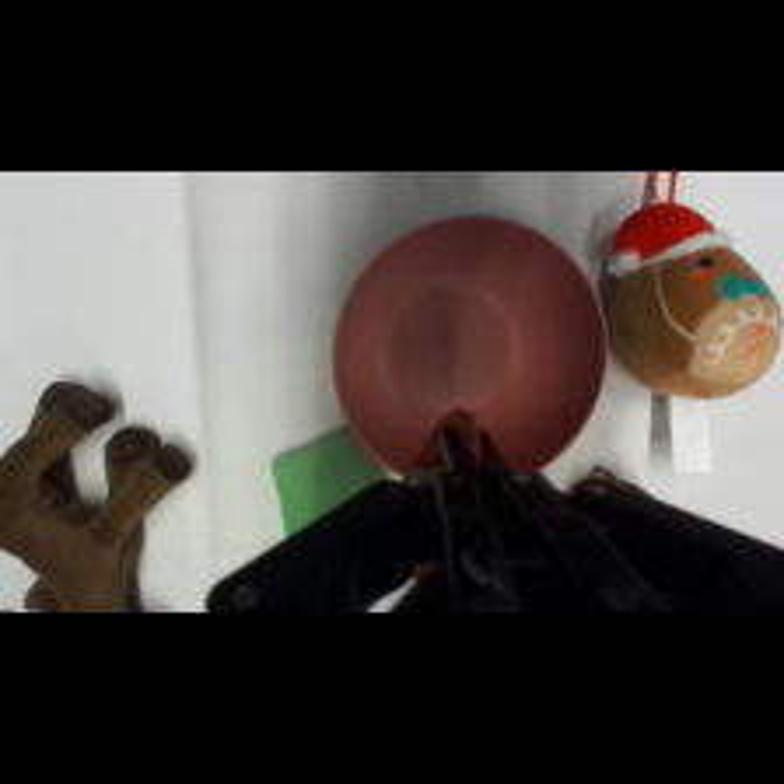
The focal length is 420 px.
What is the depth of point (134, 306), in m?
0.310
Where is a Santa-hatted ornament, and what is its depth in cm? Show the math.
Location: (691, 316)
Edges: (617, 235), (747, 382)
Apparent size = sqrt((747 - 617)^2 + (382 - 235)^2) = 196 px
Physical size ≈ 12.1 cm
Distance from the camera = focal length * physical size / apparent size = 420 * 12.1 / 196 = 25.9 cm
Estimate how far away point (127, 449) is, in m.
0.306
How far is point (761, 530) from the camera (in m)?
0.359
